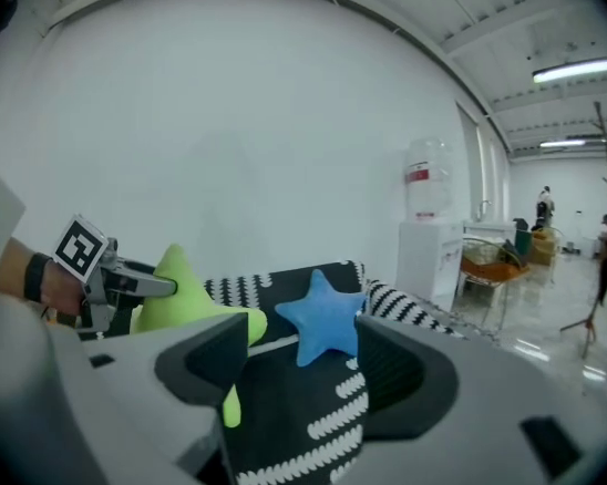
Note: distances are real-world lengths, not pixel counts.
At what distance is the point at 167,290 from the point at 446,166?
4.113 feet

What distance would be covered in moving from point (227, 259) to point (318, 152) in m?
0.63

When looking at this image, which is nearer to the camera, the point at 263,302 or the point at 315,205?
the point at 263,302

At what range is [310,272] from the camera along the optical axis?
29.03 inches

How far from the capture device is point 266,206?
680 millimetres

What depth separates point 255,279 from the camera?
66.1 centimetres

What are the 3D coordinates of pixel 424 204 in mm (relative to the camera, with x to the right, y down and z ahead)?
(693, -214, 825)

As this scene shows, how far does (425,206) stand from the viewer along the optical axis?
0.82 meters

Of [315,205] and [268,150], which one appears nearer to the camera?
[268,150]

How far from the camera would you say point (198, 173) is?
56.9 centimetres

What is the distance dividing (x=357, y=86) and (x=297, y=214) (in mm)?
875

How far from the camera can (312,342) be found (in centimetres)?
52.9

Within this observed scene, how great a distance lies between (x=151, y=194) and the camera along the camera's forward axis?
510 mm

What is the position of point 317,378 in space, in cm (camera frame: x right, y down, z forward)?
(4.5, 43.7, 45.9)

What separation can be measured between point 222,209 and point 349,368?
29.17 inches

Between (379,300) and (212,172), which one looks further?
(379,300)

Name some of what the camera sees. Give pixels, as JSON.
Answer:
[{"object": "water dispenser", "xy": [427, 230]}]

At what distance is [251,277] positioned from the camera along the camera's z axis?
665 mm
